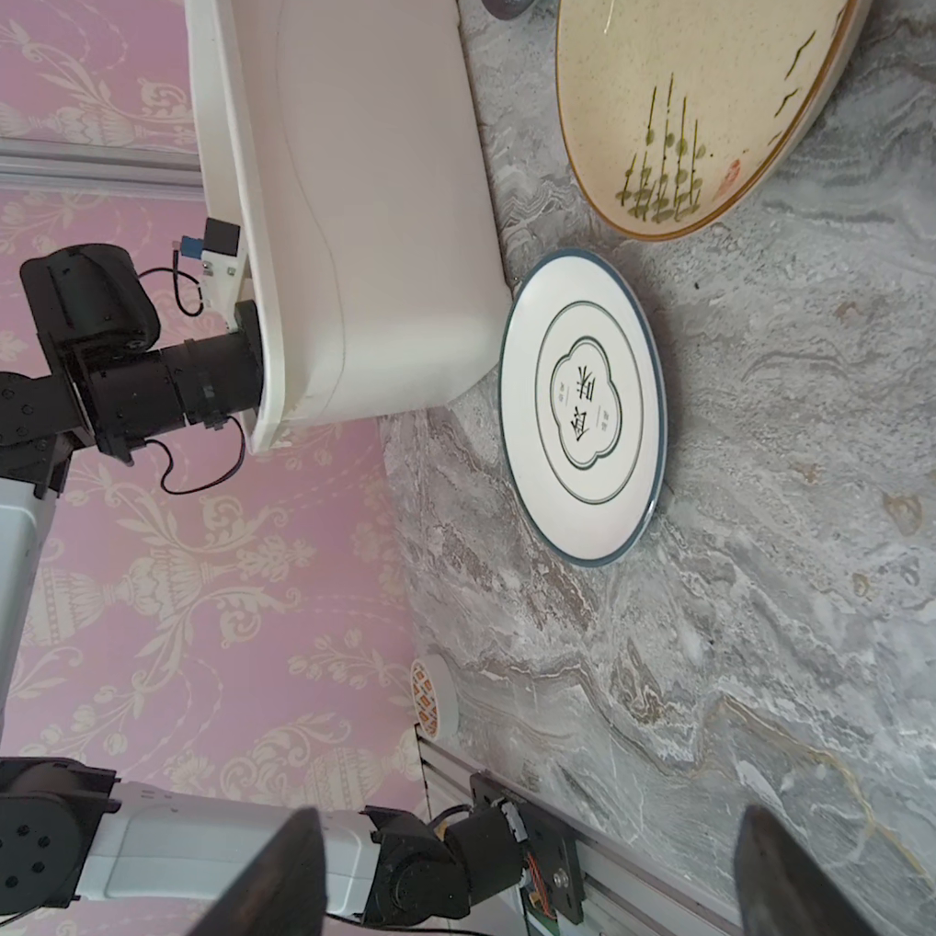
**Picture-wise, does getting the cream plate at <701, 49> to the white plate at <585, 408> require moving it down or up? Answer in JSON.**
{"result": "down"}

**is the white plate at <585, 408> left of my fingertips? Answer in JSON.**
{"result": false}

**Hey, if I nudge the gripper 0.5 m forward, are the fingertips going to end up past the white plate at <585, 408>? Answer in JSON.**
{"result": true}

